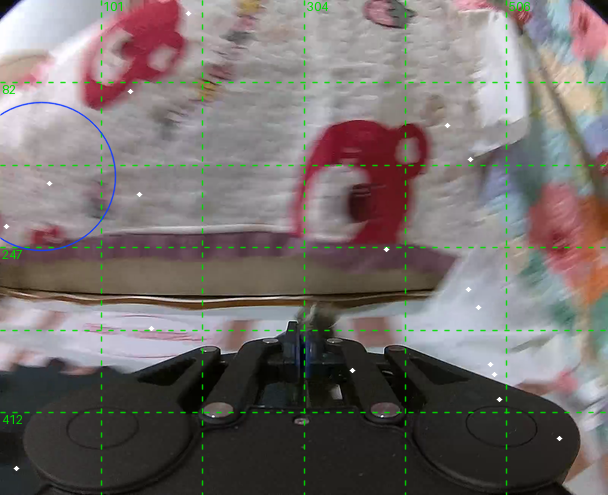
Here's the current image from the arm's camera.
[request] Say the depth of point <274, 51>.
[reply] 0.297m
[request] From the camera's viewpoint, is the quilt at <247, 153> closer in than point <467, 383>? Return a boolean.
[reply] false
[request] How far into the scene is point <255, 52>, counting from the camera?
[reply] 0.297m
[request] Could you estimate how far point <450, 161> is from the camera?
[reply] 0.353m
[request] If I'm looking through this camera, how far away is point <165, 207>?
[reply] 0.389m
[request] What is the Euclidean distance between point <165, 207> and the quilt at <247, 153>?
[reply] 0.153m
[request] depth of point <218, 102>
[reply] 0.325m
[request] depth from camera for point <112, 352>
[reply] 0.333m
